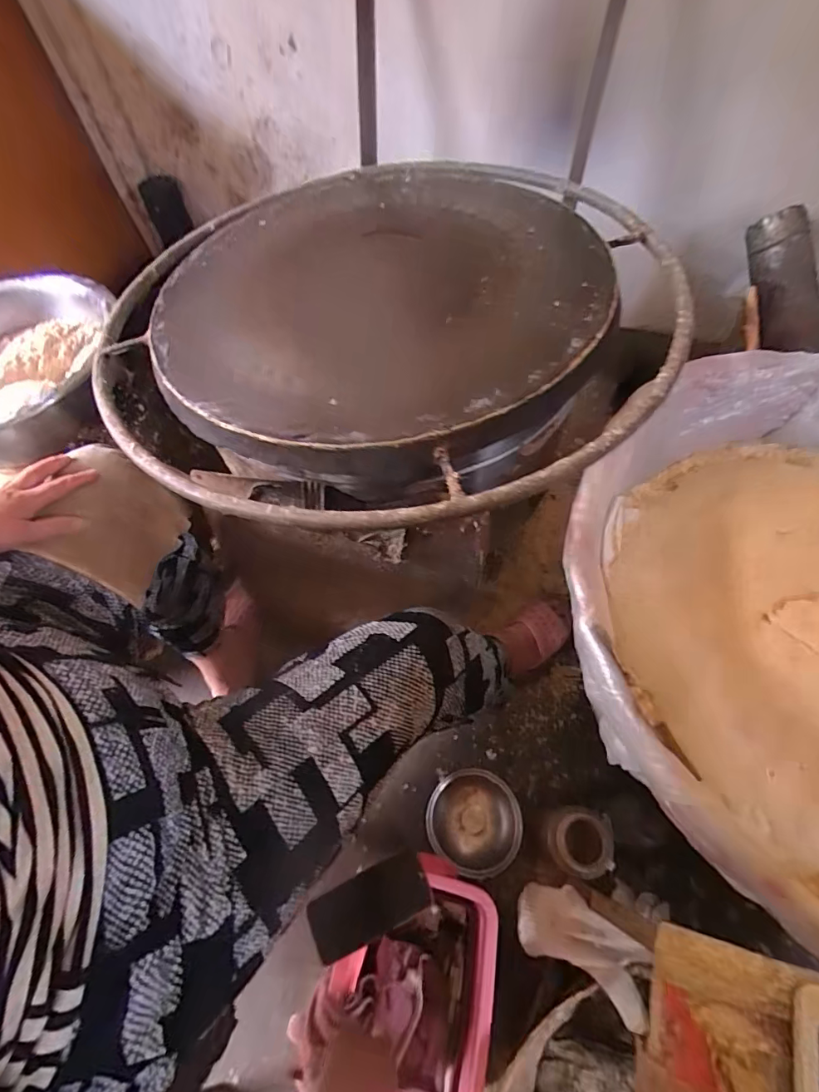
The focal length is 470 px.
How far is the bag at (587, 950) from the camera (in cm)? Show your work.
Edges: (518, 913), (646, 1009)
Real size ≈ 20.2 cm
Size in pixels = √((646 - 518)² + (1009 - 913)²) = 160 px
Depth = focal length · real size / size in pixels = 470 · 20.2 / 160 = 59.3 cm
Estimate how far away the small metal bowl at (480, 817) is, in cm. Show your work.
Edges: (476, 768), (477, 880)
Real size ≈ 18.5 cm
Size in pixels = √((477 - 476)² + (880 - 768)²) = 112 px
Depth = focal length · real size / size in pixels = 470 · 18.5 / 112 = 77.6 cm
